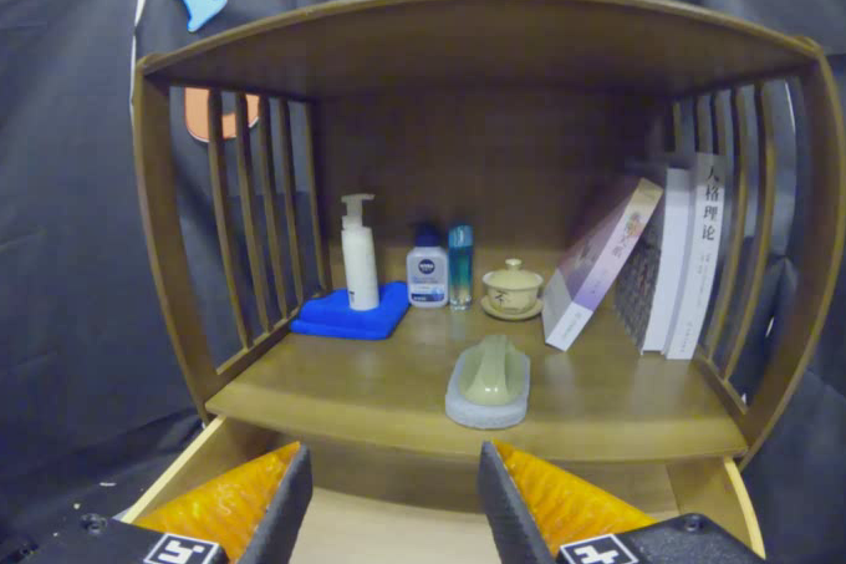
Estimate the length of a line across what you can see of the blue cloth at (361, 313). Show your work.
Real span ≈ 16.3 cm
Edge pixels: (292, 324), (407, 307)
Apparent span = √((407 − 292)² + (324 − 307)²) = 116 px
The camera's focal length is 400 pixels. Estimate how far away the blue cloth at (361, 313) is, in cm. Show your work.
Depth = focal length × real span ÷ apparent span = 400 × 16.3 ÷ 116 = 56.2 cm
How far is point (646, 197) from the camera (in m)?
0.35
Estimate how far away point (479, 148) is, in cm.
52.2
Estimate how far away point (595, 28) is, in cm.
21.1
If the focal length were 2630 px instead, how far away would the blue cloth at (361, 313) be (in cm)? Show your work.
Depth = focal length × real span ÷ apparent span = 2630 × 16.3 ÷ 116 = 369.6 cm
